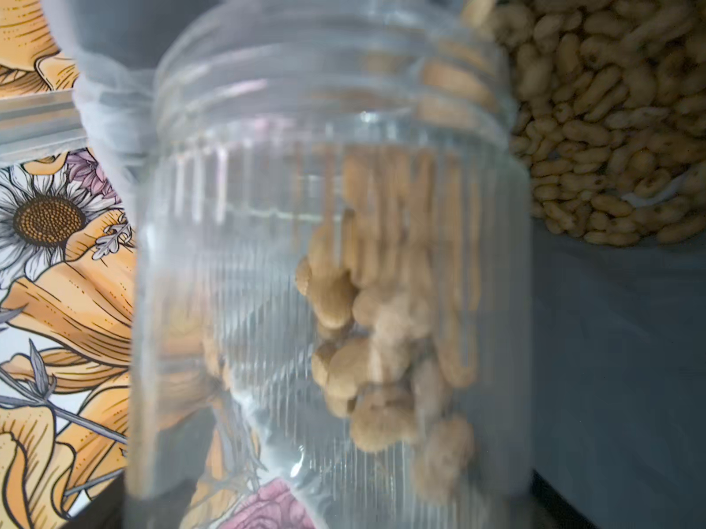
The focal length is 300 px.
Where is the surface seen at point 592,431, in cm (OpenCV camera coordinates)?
(10.3, 6.8, 13.9)

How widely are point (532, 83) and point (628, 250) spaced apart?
0.13 m

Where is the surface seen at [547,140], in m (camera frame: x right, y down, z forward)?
(0.142, -0.085, 0.227)

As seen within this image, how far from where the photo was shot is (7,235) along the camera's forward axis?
247 mm

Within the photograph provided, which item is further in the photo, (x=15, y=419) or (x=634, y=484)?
(x=15, y=419)

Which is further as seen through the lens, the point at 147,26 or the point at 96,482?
the point at 96,482

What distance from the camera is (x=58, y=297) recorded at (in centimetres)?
25.3

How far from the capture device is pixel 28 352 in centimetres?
23.2

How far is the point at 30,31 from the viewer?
8.90 inches

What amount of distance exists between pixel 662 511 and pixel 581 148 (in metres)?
0.20

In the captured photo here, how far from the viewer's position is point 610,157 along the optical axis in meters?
0.21

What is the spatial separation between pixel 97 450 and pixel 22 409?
0.06 metres

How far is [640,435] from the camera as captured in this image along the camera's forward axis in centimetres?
13.1

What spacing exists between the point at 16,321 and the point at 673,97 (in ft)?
1.61

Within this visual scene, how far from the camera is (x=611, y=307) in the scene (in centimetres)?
18.8

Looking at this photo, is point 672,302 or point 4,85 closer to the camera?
point 672,302

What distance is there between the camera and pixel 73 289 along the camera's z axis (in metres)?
0.26

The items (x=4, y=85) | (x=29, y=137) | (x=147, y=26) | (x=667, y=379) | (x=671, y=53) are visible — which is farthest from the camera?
(x=29, y=137)

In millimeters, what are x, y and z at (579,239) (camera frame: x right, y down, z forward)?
(176, -19, 247)

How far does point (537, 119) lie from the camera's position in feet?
0.72

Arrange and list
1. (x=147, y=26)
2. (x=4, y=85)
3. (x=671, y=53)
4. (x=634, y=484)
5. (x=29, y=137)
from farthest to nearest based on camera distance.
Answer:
(x=29, y=137) → (x=4, y=85) → (x=671, y=53) → (x=634, y=484) → (x=147, y=26)

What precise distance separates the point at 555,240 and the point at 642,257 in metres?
0.05

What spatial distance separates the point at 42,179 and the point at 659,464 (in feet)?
1.56
